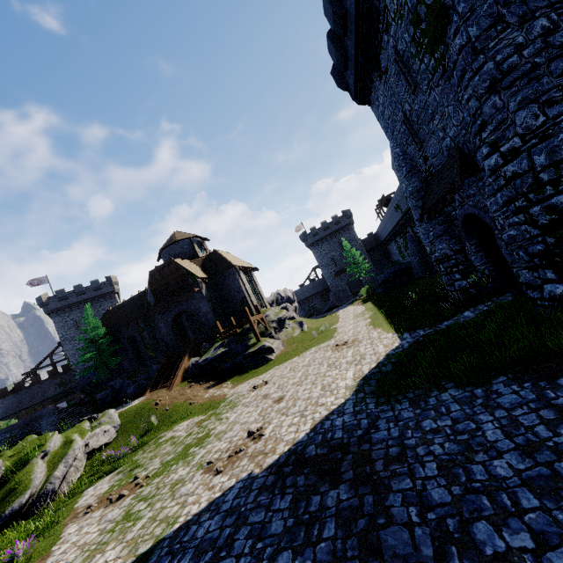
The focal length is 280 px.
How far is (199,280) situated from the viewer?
28.4 metres

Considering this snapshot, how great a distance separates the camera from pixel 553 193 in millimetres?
7223

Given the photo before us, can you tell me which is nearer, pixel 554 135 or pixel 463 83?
pixel 554 135

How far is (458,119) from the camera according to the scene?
1016 centimetres

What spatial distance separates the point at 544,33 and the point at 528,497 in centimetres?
1035

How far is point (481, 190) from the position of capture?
35.9 feet

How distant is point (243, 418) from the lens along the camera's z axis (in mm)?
11656

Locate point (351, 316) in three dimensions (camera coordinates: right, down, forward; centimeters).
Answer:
(705, 350, 2836)

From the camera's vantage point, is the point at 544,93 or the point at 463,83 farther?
the point at 463,83

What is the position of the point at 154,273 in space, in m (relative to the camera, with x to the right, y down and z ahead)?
(-13.29, -0.87, 29.44)

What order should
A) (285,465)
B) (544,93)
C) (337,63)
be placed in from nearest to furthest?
(285,465) < (544,93) < (337,63)

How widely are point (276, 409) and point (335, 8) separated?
18.4 m

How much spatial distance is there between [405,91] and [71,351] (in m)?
55.7

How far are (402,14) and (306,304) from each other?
56.5 meters

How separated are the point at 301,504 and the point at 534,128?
410 inches

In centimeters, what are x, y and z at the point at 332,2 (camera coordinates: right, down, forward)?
(248, -1345, 1355)

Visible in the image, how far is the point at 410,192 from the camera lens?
16734 millimetres

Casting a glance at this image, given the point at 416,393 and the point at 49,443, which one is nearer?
the point at 416,393

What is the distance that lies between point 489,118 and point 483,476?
921 cm

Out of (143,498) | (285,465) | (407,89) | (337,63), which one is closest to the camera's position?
(285,465)

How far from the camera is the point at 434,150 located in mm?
13000

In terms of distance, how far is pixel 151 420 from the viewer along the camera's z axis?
17812mm

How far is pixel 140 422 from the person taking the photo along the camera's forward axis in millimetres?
17906
